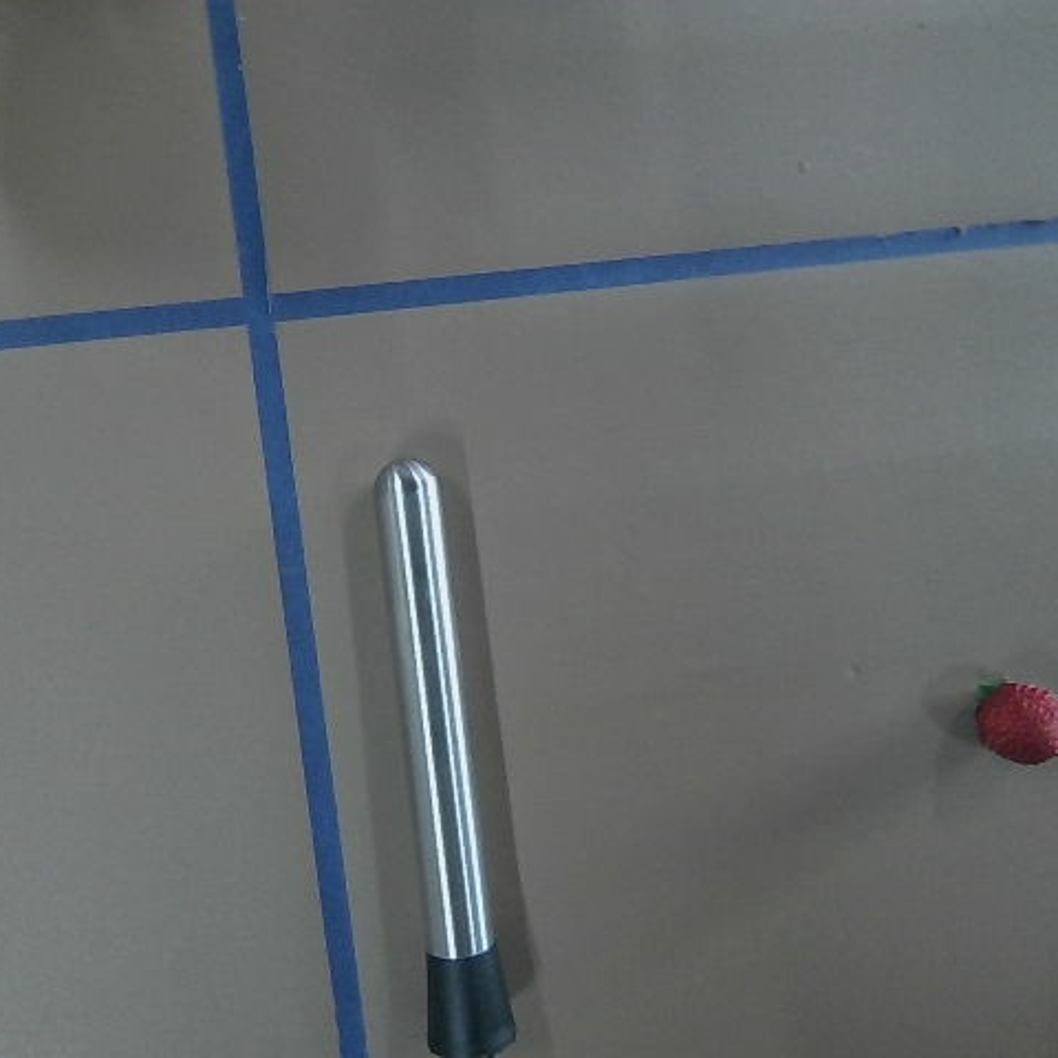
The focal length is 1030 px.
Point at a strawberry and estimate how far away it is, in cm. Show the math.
Position in the image: (1023, 721)
Opposite edges: (1014, 761), (1032, 687)
Span in pixels = √((1032 - 1014)² + (761 - 687)²) = 76 px
True span ≈ 2.9 cm
Depth = focal length · true span / span in pixels = 1030 · 2.9 / 76 = 39.3 cm
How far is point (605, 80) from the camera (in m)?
0.37
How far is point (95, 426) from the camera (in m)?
0.36
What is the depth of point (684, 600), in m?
0.38
